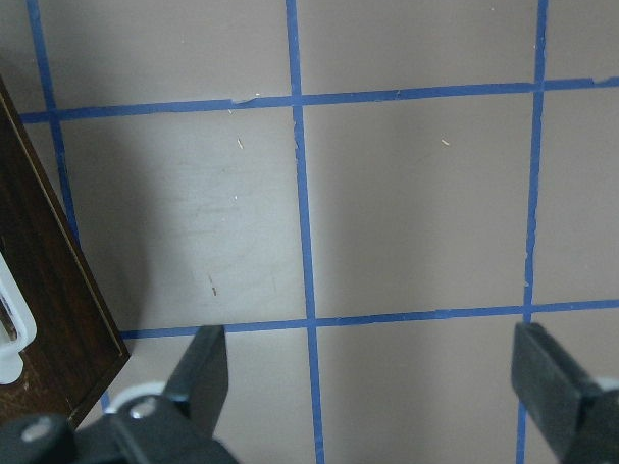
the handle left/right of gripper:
left
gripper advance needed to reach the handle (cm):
16.2
